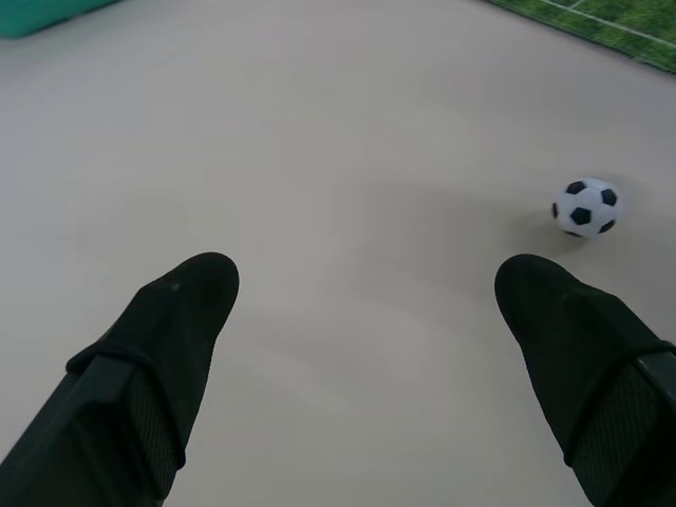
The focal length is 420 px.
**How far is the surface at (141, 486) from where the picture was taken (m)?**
0.06 meters

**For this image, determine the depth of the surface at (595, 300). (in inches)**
3 inches

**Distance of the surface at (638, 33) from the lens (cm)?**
22 centimeters

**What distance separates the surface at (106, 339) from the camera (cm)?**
7 centimeters

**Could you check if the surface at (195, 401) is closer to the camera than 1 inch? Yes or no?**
no

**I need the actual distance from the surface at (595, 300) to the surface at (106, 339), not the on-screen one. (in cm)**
8 centimeters

